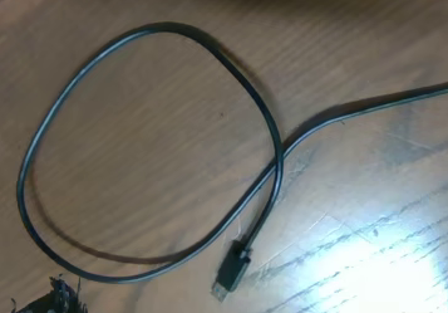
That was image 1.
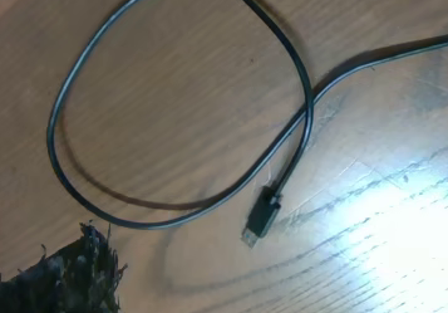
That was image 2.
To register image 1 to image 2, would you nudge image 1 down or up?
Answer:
up
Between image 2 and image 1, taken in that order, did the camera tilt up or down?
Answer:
up
